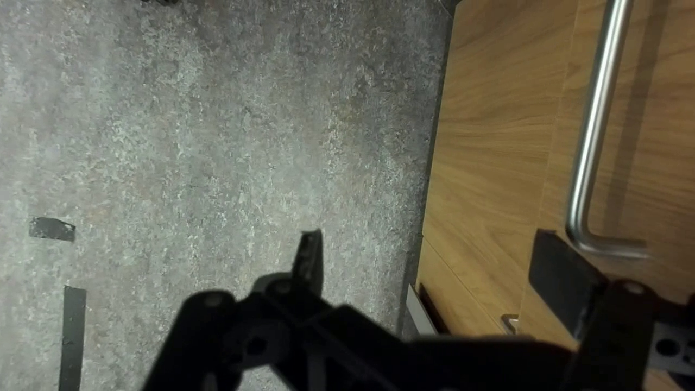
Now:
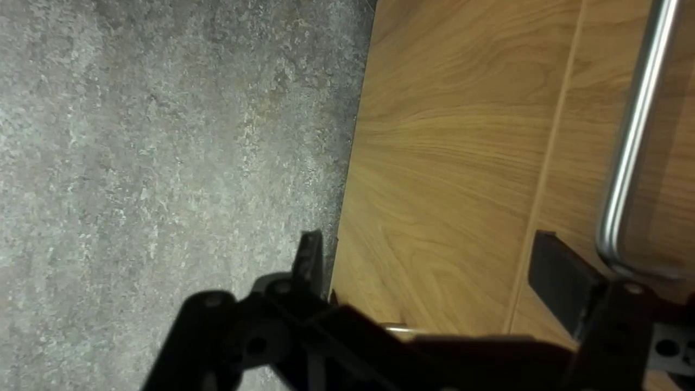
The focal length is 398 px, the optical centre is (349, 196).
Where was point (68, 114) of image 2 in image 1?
[176, 129]
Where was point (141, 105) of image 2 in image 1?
[237, 117]
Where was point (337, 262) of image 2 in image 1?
[423, 257]
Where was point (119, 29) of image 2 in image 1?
[217, 50]
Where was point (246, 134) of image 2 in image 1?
[330, 139]
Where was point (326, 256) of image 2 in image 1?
[406, 251]
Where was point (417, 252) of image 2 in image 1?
hidden
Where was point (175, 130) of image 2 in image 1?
[267, 139]
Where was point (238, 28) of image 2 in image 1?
[320, 40]
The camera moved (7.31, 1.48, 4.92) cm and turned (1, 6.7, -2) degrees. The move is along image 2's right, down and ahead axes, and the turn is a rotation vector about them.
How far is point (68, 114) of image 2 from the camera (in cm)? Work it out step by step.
Same point in image 1: (176, 129)
Lens distortion: small
Without the rotation = (176, 129) rotated by (-1, -6.7, 2) degrees = (121, 125)
Shift in x = 121 - 68 = 53 px
Pixels from centre = 121 - 349 = -228 px
Depth = (focal length * move right - pixels from centre * move ahead) / shift = (398 * 7.31 - (-228) * 4.92) / 53 = (2909.38 - (-1121.76)) / 53 = 4031.14 / 53 = 76.1 cm
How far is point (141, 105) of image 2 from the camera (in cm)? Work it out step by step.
Same point in image 1: (237, 117)
Lens distortion: small
Without the rotation = (237, 117) rotated by (-1, -6.7, 2) degrees = (188, 116)
Shift in x = 188 - 141 = 47 px
Pixels from centre = 188 - 349 = -161 px
Depth = (focal length * move right - pixels from centre * move ahead) / shift = (398 * 7.31 - (-161) * 4.92) / 47 = (2909.38 - (-792.12)) / 47 = 3701.5 / 47 = 78.8 cm
